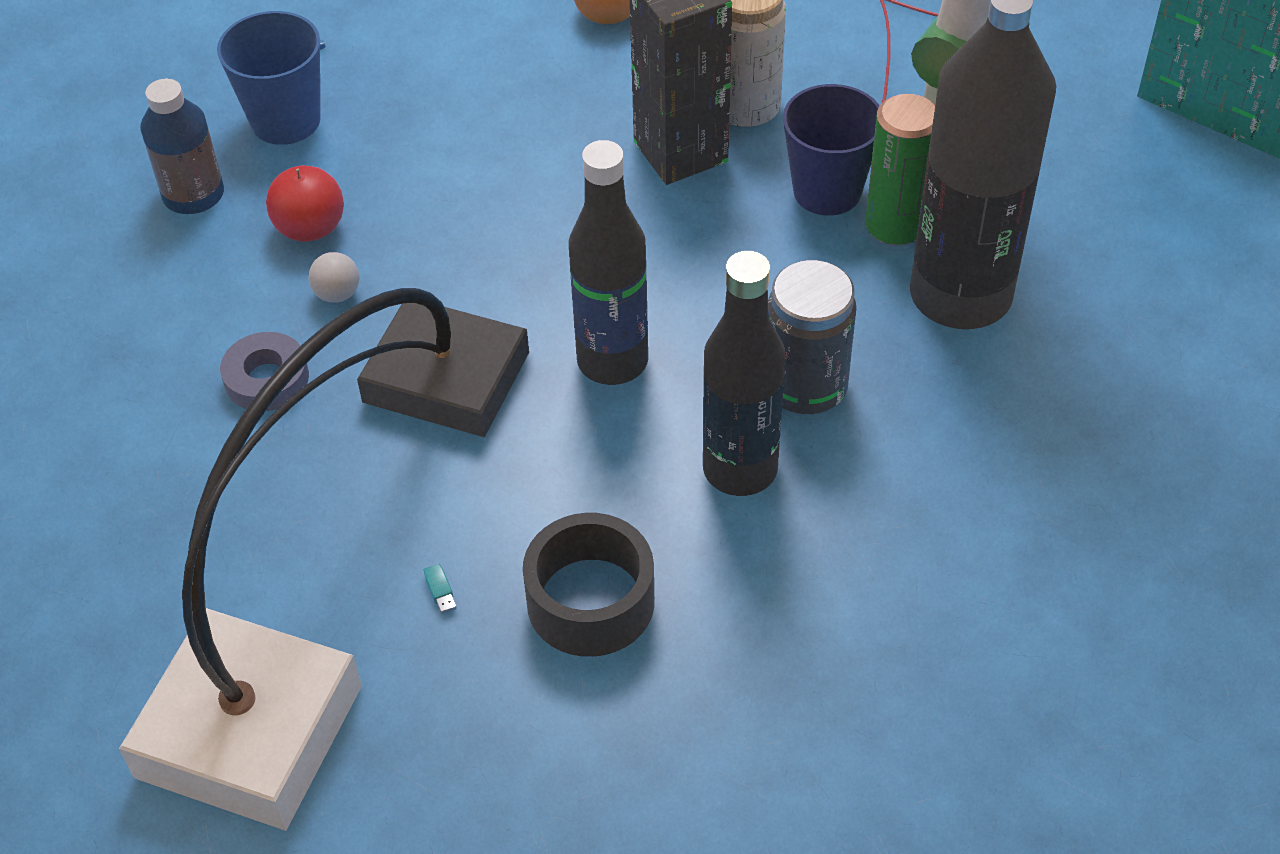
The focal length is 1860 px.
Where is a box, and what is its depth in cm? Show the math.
Pixel: (681, 84)
Endpoints: (632, 92), (729, 92)
Apparent size = 729 − 632 = 97 px
Real size ≈ 8.8 cm
Depth = focal length × real size ÷ apparent size = 1860 × 8.8 ÷ 97 = 168.7 cm
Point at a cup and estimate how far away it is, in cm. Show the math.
Pixel: (269, 53)
Endpoints: (228, 78), (319, 77)
Apparent size = √((319 − 228)² + (78 − 77)²) = 91 px
Real size ≈ 8.0 cm
Depth = focal length × real size ÷ apparent size = 1860 × 8.0 ÷ 91 = 163.5 cm
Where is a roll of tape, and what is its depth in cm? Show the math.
Pixel: (581, 546)
Endpoints: (586, 513), (591, 656)
Apparent size = √((591 − 586)² + (656 − 513)²) = 143 px
Real size ≈ 10.7 cm
Depth = focal length × real size ÷ apparent size = 1860 × 10.7 ÷ 143 = 139.2 cm
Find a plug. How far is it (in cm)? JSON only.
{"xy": [440, 588], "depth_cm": 139.8}
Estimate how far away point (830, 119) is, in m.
1.642
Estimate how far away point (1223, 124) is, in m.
1.689
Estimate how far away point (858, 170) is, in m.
1.598
